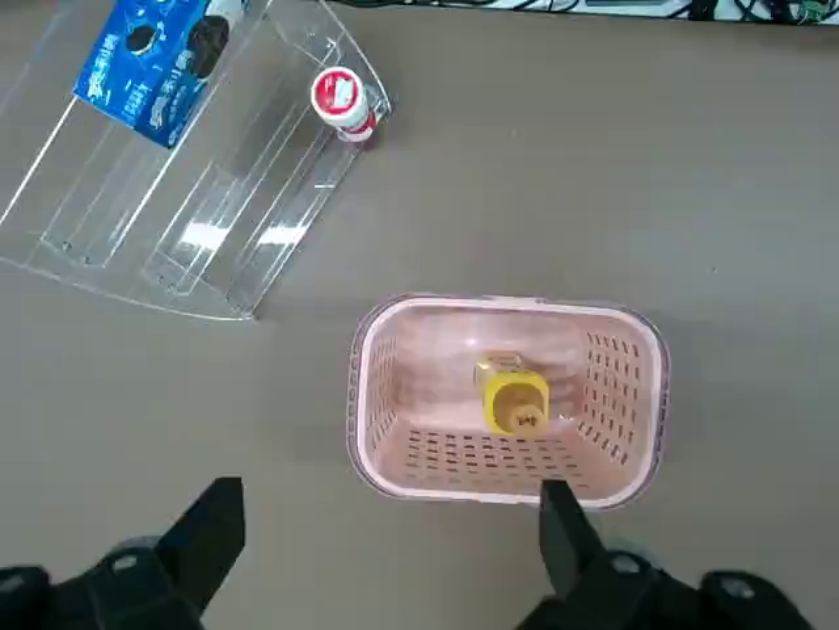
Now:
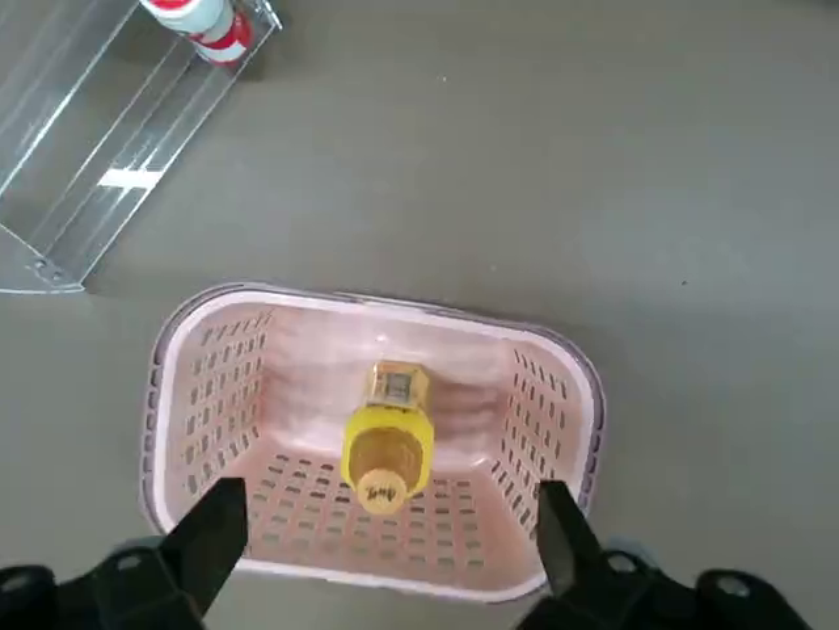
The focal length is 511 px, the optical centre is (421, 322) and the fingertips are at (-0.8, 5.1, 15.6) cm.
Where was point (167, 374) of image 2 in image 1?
[364, 359]
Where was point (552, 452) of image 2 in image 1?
[631, 398]
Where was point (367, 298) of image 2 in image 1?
[494, 297]
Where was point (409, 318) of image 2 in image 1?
[524, 306]
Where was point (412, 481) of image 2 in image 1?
[543, 414]
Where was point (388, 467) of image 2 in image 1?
[528, 403]
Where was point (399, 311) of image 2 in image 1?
[518, 303]
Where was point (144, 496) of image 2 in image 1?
[350, 449]
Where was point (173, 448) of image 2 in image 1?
[367, 413]
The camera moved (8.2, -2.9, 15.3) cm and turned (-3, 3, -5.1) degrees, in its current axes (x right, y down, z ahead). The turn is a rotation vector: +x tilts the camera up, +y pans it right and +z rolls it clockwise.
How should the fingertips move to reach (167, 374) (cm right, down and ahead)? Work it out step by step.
Same point in image 1: (364, 359)
Lens distortion: small
With the camera's turn undone = (364, 359) rotated by (3, -3, 5.1) degrees = (335, 326)
Parallax in x = 335 − 167 = 168 px
Pixels from centre = 335 − 421 = -86 px
Depth = (focal length × move right − pixels from centre × move ahead) / parallax = (511 × 8.2 − (-86) × 15.3) / 168 = (4190.2 − (-1315.8)) / 168 = 5506 / 168 = 32.8 cm
Right of the camera ≈ -16.5 cm
Down from the camera ≈ 3.4 cm
Offset = (right, down, depth) − fingertips = (-16.5, 3.4, 32.8) − (-0.8, 5.1, 15.6) = (-15.7, -1.7, 17.2) cm
Between the fingers? no
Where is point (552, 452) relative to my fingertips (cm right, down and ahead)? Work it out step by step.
Same point in image 1: (631, 398)
Lens distortion: small
With the camera's turn undone = (631, 398) rotated by (3, -3, 5.1) degrees = (593, 386)
Parallax in y = 386 − 452 = -66 px
Pixels from centre = 386 − 322 = 64 px
Depth = (focal length × move down − pixels from centre × move ahead) / parallax = (511 × (-2.9) − 64 × 15.3) / (-66) = (-1481.9 − 979.2) / (-66) = -2461.1 / (-66) = 37.3 cm
Right of the camera = (x − centre x) × depth / focal length = (552 − 421) × 37.3 / 511 = 9.6 cm
Down from the camera = (y − centre y) × depth / focal length = (452 − 322) × 37.3 / 511 = 9.5 cm
Offset = (right, down, depth) − fingertips = (9.6, 9.5, 37.3) − (-0.8, 5.1, 15.6) = (10.4, 4.4, 21.7) cm
Between the fingers? no
